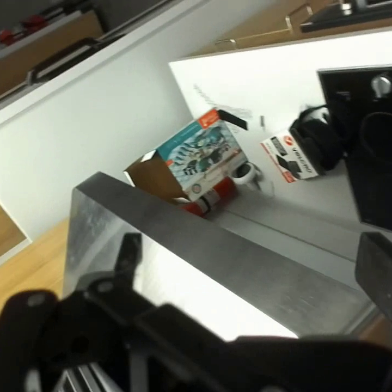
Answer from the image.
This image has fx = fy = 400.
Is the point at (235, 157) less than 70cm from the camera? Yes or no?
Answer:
No.
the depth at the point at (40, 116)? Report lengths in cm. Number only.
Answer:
143.5
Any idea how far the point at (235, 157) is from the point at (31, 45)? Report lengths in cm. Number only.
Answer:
279.1
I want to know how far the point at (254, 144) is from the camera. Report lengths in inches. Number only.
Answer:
60.6
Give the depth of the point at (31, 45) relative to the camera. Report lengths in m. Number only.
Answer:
3.556
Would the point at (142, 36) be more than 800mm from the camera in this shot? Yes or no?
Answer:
Yes.
